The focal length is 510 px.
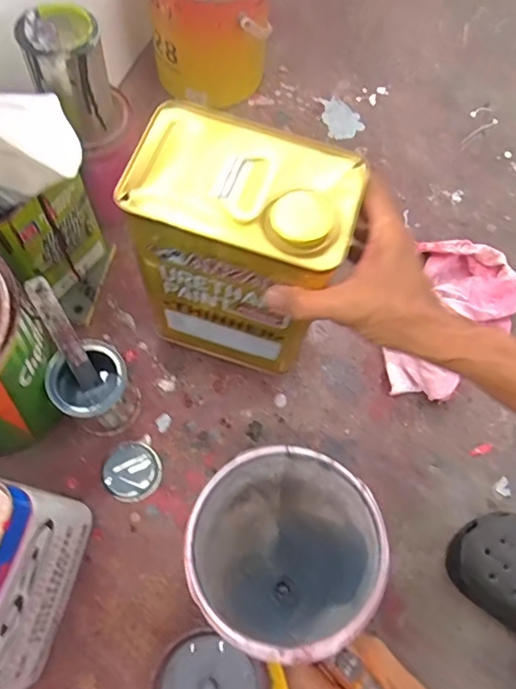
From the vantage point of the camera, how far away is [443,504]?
0.58m

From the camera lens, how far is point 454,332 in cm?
38.1

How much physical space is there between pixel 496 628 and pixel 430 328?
362 millimetres

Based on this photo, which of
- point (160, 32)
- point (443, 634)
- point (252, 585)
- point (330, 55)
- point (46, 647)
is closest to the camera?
point (252, 585)

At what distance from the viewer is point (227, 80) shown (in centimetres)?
71.8

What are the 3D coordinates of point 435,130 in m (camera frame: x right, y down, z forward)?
(0.273, -0.329, 0.781)

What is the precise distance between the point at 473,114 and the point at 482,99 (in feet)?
0.12

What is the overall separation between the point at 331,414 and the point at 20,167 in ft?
1.34

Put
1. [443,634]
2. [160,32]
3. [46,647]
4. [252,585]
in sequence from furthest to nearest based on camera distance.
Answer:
[160,32]
[443,634]
[46,647]
[252,585]

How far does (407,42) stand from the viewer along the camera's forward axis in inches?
34.07

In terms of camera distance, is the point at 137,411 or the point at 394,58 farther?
the point at 394,58

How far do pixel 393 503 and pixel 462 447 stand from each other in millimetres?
109

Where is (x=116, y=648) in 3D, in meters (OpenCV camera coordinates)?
(-0.139, 0.299, 0.499)

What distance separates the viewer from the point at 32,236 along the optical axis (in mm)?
501

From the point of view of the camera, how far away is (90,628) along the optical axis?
0.50m

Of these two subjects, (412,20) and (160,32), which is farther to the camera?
(412,20)

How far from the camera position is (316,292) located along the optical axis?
382mm

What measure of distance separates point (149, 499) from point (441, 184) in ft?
1.92

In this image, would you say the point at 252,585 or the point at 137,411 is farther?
the point at 137,411

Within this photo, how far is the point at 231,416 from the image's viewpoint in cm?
59.3

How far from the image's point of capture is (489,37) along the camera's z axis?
881 mm

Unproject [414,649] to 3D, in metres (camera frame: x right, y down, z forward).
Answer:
(0.161, 0.314, 0.523)

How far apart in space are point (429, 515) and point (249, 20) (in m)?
0.64
